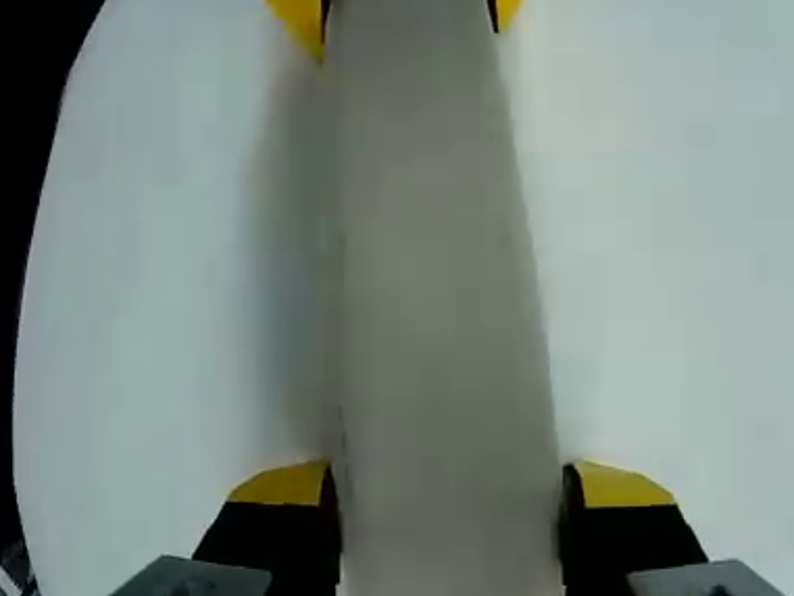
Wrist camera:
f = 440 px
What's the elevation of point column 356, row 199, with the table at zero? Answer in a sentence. Measured up from the table, point column 356, row 199 is at 33 mm.
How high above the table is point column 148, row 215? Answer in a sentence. Point column 148, row 215 is 0 mm above the table.
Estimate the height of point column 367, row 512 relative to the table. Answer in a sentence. Relative to the table, the height of point column 367, row 512 is 34 mm.
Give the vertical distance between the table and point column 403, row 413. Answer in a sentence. Measured up from the table, point column 403, row 413 is at 34 mm.
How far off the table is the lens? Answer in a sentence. The lens's height over the table is 130 mm.
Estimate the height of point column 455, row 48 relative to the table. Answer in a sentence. Measured up from the table, point column 455, row 48 is at 32 mm.
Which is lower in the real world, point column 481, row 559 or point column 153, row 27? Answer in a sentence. Of point column 481, row 559 and point column 153, row 27, point column 153, row 27 is lower.
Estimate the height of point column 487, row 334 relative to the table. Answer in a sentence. Point column 487, row 334 is 33 mm above the table.
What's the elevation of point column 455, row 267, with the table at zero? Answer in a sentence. Point column 455, row 267 is 33 mm above the table.
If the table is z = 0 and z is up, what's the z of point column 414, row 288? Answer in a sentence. Relative to the table, the height of point column 414, row 288 is 33 mm.
